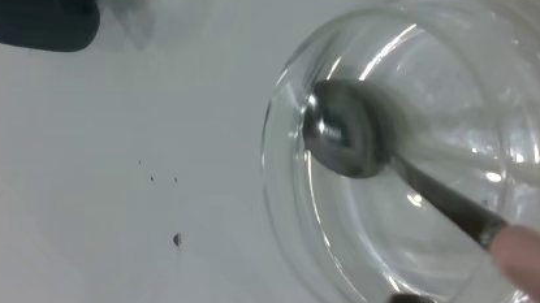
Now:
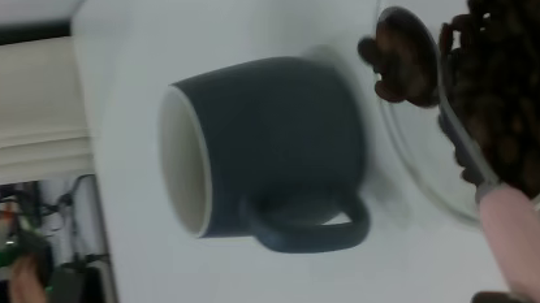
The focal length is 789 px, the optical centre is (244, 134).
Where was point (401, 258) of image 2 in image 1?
[132, 88]
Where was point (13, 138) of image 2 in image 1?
out of view
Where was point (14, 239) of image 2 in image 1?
out of view
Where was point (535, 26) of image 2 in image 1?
out of view
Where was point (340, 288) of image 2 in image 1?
[53, 132]
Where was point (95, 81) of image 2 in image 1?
out of view
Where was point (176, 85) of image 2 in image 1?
out of view
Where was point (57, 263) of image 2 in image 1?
out of view
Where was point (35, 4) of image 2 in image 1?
out of view
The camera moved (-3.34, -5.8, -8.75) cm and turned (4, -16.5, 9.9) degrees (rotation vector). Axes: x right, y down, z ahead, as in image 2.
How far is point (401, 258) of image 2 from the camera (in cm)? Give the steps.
Same point in image 1: (132, 88)
Lens distortion: small
With the camera's turn undone = (132, 88) rotated by (-4, 16.5, -9.9) degrees = (358, 143)
Disparity in y = 143 - 258 = -115 px
Pixels from centre = 143 - 134 = 9 px
Depth = (focal length · move down - pixels from centre · move ahead) / disparity = (789 · (-5.8) - 9 · (-8.75)) / (-115) = (-4576.2 - (-78.75)) / (-115) = -4497.45 / (-115) = 39.1 cm
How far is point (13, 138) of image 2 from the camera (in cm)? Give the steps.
Same point in image 1: out of view, so can't triangulate
Depth by eye ≈ 93.0 cm
